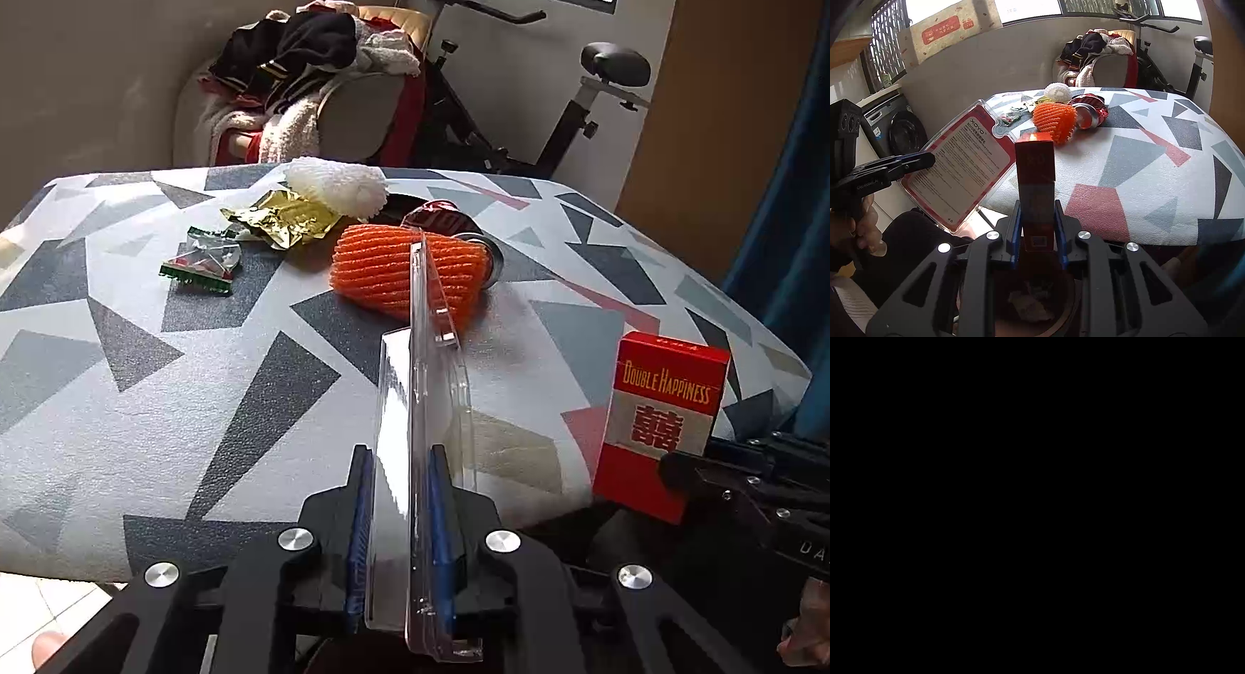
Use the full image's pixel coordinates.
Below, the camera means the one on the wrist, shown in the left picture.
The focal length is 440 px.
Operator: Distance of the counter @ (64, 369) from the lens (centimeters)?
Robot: 23.9 cm.
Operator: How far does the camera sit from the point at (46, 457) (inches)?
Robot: 7.3 in.
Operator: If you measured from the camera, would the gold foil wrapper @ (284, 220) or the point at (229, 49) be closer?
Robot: The gold foil wrapper @ (284, 220).
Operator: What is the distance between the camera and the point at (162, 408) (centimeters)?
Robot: 23.7 cm.
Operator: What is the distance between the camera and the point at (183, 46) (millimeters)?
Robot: 937 mm.
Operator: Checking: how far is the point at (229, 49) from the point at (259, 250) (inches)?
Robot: 36.3 in.
